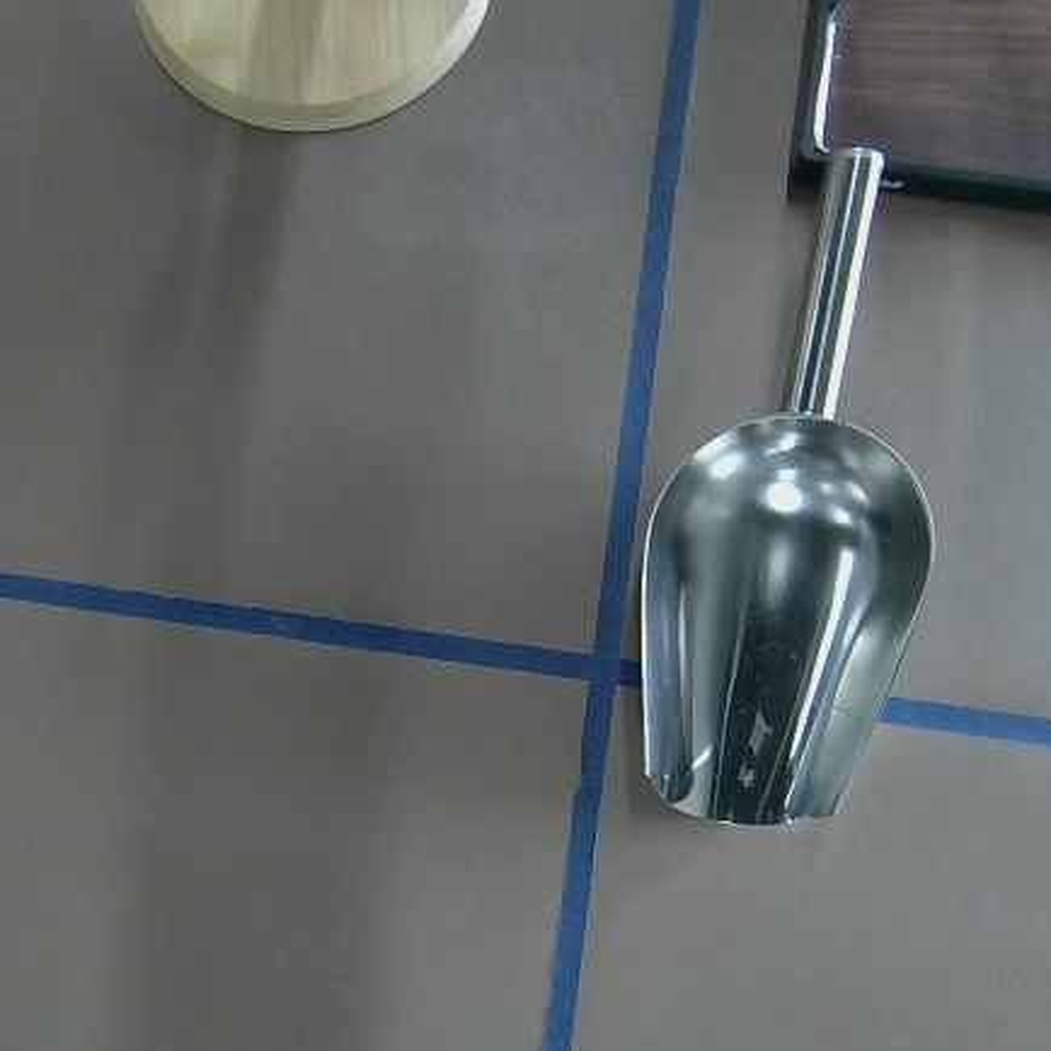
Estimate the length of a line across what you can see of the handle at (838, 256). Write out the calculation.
Real size ~ 9.2 cm
Opposite edges: (811, 412), (857, 147)
Size in the image = sqrt((857 - 811)**2 + (412 - 147)**2) = 269 px
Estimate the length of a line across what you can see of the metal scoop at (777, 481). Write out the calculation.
Real size ~ 8.2 cm
Opposite edges: (694, 457), (931, 525)
Size in the image = sqrt((931 - 694)**2 + (525 - 457)**2) = 247 px
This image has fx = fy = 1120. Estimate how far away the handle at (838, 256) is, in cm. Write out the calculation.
Distance from the camera = focal length * real size / size in the image = 1120 * 9.2 / 269 = 38.3 cm
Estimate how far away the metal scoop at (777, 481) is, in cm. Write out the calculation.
Distance from the camera = focal length * real size / size in the image = 1120 * 8.2 / 247 = 37.2 cm
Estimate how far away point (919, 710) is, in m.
0.42
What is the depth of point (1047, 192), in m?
0.43
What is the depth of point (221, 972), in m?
0.42
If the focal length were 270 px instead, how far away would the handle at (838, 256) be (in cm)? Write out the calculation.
Distance from the camera = focal length * real size / size in the image = 270 * 9.2 / 269 = 9.2 cm
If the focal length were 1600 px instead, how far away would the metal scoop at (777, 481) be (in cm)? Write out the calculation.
Distance from the camera = focal length * real size / size in the image = 1600 * 8.2 / 247 = 53.1 cm
